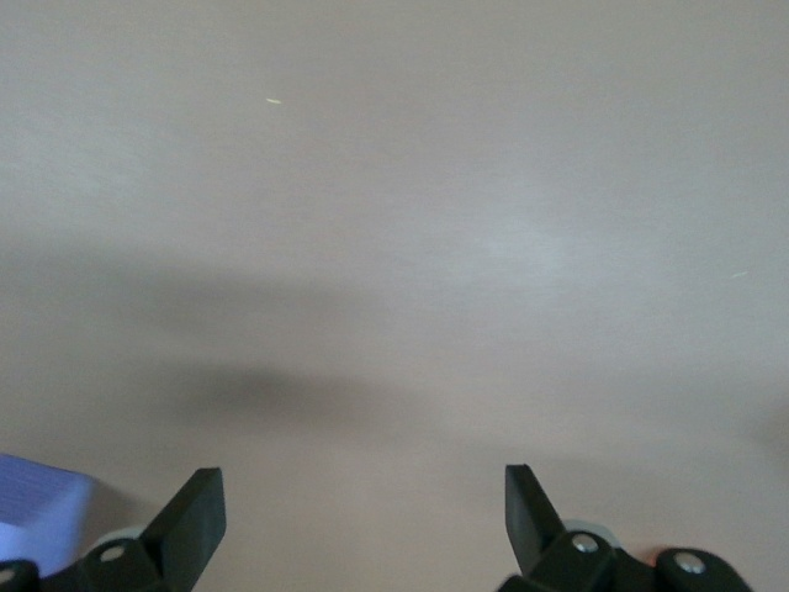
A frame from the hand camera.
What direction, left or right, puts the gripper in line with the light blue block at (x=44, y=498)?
Left.
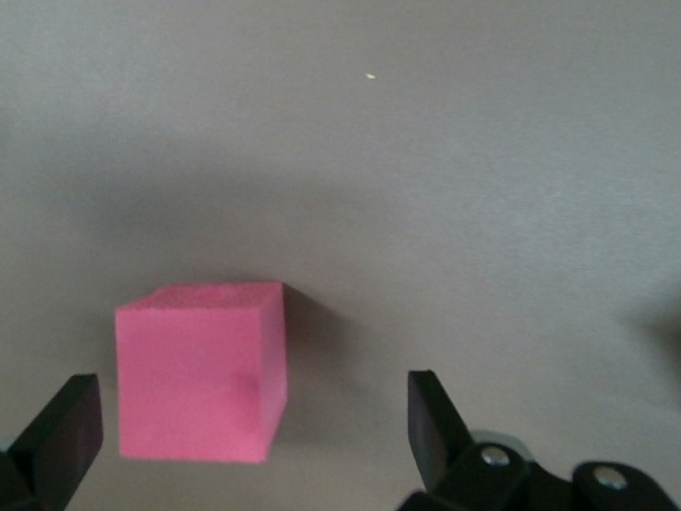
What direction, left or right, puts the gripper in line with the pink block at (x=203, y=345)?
Left.
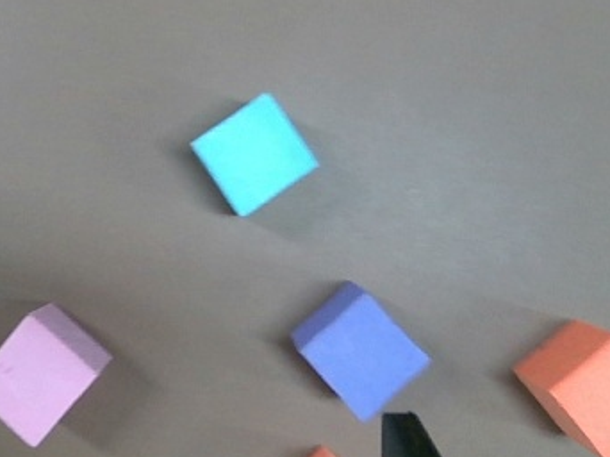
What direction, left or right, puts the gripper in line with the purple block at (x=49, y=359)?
Left.
